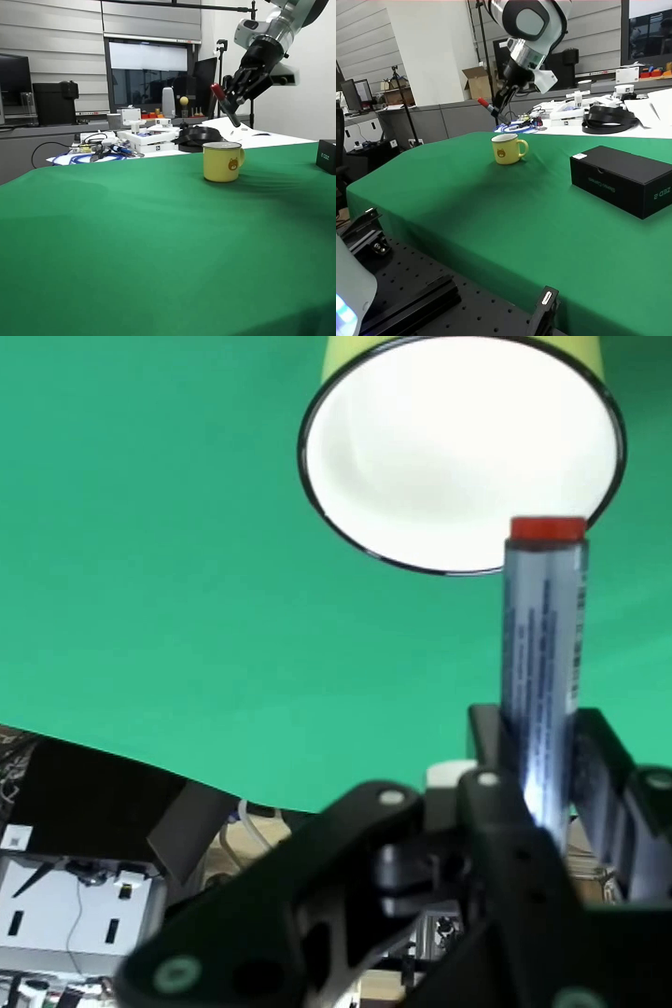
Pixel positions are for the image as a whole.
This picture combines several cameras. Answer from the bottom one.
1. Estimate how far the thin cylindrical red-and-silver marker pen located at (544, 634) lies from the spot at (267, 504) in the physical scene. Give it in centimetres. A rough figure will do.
23 cm
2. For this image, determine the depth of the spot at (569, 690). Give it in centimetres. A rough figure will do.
15 cm
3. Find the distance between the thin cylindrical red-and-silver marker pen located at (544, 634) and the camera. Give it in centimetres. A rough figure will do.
14 cm
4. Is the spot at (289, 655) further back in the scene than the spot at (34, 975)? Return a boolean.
False
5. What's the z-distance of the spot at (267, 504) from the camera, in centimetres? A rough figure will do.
34 cm
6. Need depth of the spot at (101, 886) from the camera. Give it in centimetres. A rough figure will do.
246 cm
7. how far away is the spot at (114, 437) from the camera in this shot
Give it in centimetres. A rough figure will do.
32 cm
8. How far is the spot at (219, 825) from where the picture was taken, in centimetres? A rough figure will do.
269 cm
